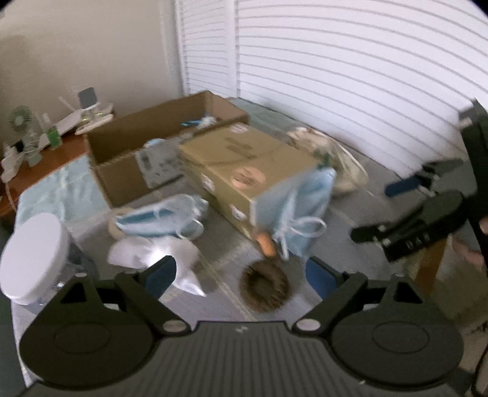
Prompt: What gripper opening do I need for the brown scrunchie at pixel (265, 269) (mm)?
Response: Somewhere near 41 mm.

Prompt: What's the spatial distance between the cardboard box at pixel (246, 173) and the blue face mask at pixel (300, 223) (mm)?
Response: My estimate is 67 mm.

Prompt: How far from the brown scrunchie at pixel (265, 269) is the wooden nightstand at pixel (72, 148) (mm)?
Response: Somewhere around 671 mm.

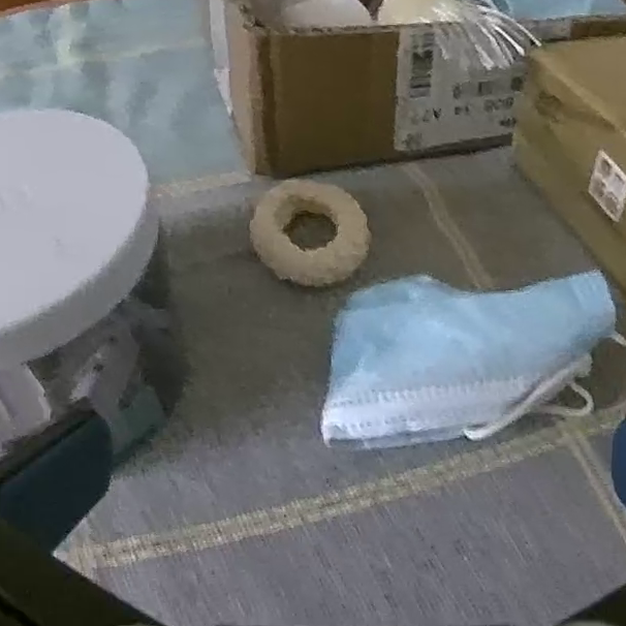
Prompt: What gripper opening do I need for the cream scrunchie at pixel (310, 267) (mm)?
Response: Somewhere near 42 mm.

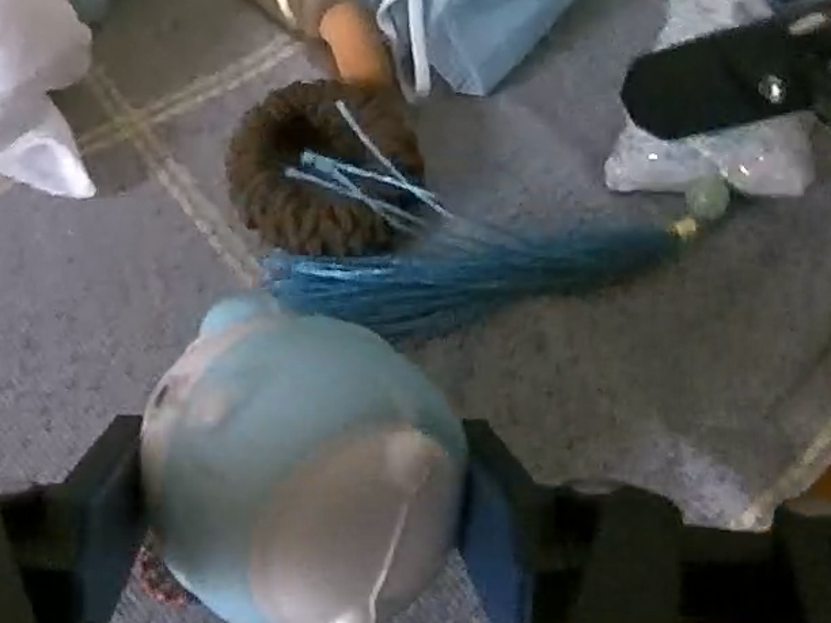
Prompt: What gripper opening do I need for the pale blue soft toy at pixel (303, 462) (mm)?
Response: Somewhere near 43 mm.

